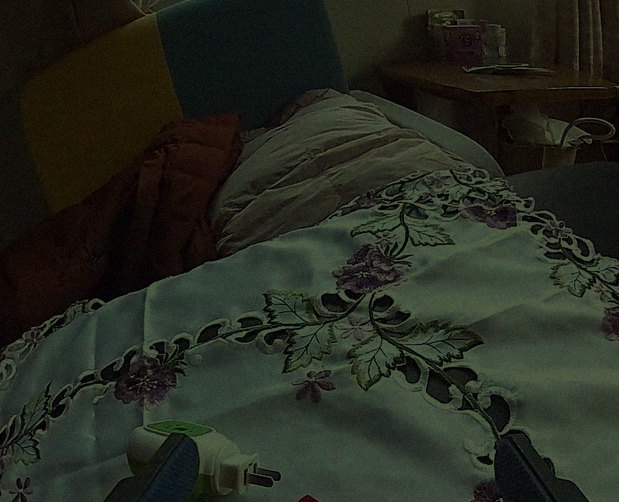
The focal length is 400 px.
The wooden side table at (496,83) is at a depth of seventy-six centimetres.
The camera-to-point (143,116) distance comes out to seventy-nine centimetres.
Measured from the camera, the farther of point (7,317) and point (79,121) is point (79,121).
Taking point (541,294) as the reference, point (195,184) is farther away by thirty-three centimetres.
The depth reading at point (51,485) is twenty-two centimetres.
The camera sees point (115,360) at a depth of thirty-two centimetres.
